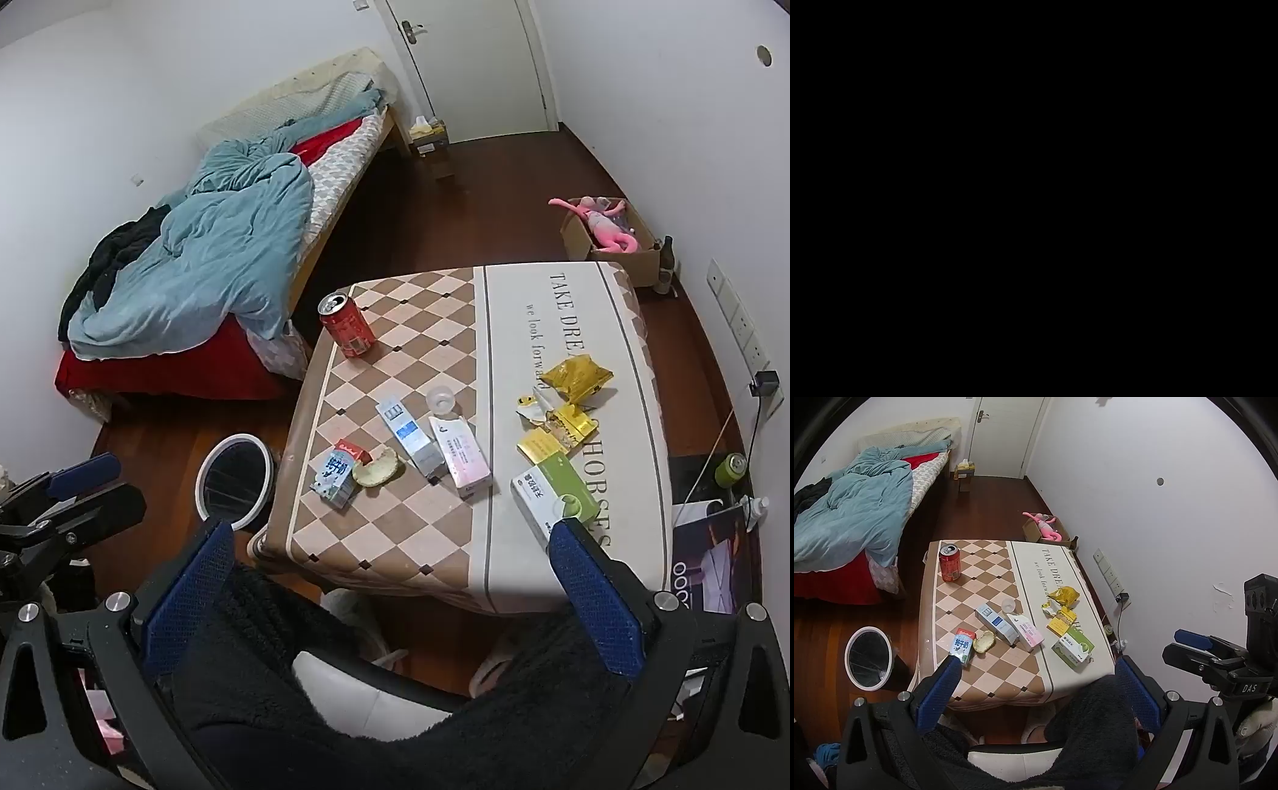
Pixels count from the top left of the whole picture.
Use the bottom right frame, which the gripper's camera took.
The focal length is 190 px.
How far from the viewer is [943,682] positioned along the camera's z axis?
85mm

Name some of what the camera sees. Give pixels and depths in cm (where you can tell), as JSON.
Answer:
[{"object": "bin", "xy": [869, 659]}, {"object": "can", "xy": [950, 563], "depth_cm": 47.7}]

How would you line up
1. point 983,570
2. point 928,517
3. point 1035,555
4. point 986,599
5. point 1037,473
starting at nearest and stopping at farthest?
point 986,599
point 983,570
point 1035,555
point 928,517
point 1037,473

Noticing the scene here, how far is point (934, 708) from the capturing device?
0.072 metres

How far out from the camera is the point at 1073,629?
19.53 inches

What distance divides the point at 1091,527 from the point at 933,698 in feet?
4.374

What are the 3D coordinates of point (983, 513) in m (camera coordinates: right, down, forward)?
(-0.516, -0.848, 1.561)

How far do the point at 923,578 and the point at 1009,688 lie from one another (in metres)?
0.426

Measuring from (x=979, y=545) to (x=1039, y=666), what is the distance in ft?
1.621

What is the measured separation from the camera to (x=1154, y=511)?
0.711 metres

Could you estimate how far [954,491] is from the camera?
67.35 inches

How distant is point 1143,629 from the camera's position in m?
0.861

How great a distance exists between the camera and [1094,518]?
3.755 ft

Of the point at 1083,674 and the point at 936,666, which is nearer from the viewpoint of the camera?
the point at 936,666

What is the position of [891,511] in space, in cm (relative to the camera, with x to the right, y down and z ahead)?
(-61.7, -38.4, 53.2)

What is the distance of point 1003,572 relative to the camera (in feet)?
2.040

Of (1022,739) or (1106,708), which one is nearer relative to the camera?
(1106,708)

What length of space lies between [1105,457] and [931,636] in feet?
4.593
